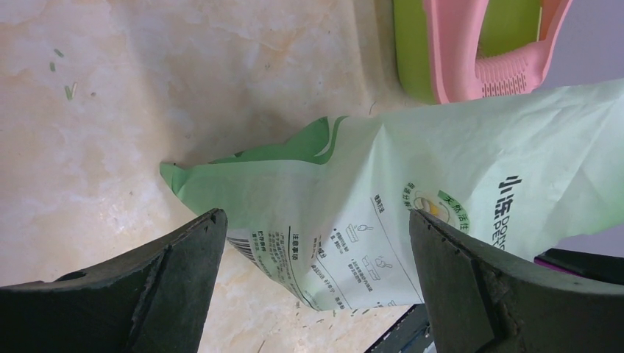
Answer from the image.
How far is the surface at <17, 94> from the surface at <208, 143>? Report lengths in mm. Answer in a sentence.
My estimate is 128 millimetres.
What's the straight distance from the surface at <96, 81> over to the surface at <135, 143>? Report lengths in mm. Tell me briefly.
Just about 50 millimetres.
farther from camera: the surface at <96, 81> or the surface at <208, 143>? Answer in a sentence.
The surface at <208, 143>, it's more distant.
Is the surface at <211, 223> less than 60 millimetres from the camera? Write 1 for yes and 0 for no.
0
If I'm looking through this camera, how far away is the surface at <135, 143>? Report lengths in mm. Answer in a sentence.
It's roughly 247 millimetres from the lens.
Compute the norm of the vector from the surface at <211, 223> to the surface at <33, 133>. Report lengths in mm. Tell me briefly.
~173 millimetres
